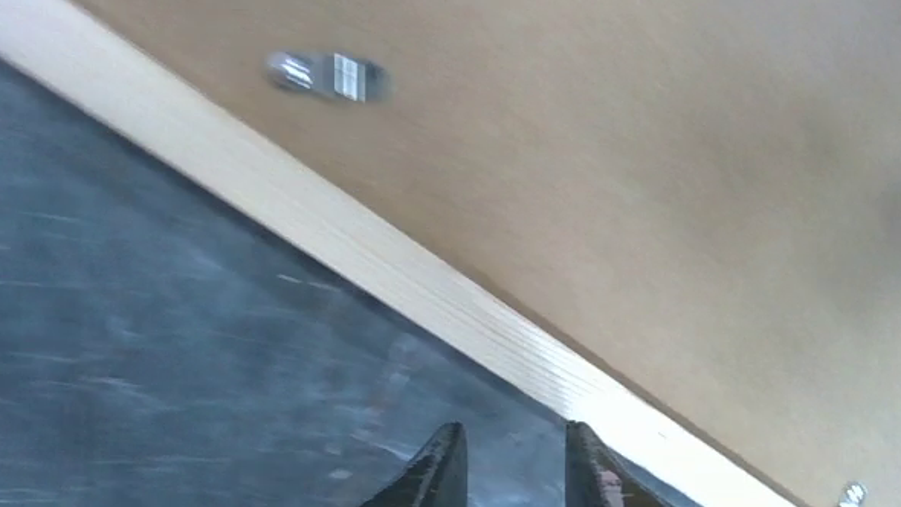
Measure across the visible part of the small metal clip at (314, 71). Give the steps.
True span ≈ 2.4 cm
Endpoints: (266, 64), (387, 83)
Span in pixels = √((387 − 266)² + (83 − 64)²) = 122 px
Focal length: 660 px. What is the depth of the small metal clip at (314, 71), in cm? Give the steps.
Distance = focal length × true span / span in pixels = 660 × 2.4 / 122 = 13.0 cm
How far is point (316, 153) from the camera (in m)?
0.142
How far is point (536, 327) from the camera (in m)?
0.164
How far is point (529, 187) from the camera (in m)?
0.155
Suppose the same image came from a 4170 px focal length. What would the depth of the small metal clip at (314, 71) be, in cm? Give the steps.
Distance = focal length × true span / span in pixels = 4170 × 2.4 / 122 = 82.0 cm
